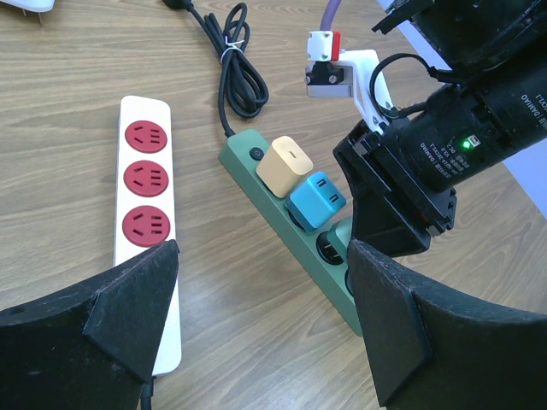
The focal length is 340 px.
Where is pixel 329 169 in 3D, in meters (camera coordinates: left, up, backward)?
(-0.069, 0.052, -0.433)

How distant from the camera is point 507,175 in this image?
0.638 m

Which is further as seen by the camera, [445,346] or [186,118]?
[186,118]

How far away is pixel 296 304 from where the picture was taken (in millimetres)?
326

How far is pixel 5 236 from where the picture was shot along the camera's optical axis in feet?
0.818

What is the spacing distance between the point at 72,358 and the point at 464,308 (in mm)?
88

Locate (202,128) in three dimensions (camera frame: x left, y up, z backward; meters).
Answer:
(0.082, 0.091, -0.376)

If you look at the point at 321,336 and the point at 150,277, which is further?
the point at 321,336

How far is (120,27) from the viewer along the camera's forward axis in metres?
0.392

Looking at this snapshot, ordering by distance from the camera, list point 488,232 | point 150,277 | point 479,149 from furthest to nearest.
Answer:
point 488,232, point 479,149, point 150,277

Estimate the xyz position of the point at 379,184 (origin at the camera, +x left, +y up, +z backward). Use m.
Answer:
(-0.073, 0.017, -0.234)

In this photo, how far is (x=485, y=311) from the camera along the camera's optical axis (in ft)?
0.227

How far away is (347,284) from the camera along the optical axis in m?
0.329

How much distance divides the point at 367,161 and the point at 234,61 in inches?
10.35

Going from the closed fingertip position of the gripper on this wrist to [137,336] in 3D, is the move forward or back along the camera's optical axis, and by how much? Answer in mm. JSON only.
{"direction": "back", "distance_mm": 42}

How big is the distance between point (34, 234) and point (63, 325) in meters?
0.235

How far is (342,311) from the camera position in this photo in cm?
34.0

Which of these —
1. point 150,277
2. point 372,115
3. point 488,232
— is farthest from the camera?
point 488,232

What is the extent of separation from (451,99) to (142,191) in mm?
239

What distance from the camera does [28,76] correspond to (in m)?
0.315

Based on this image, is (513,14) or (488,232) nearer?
(513,14)

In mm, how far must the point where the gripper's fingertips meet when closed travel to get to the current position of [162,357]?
140

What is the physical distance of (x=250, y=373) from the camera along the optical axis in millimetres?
280

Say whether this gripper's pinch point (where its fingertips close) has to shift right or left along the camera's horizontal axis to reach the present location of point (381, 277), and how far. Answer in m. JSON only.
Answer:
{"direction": "right", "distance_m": 0.039}

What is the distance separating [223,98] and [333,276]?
239 mm

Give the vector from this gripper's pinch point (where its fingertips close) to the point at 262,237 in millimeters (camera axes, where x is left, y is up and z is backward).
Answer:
(8, -13, -195)

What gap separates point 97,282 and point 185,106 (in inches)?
12.61
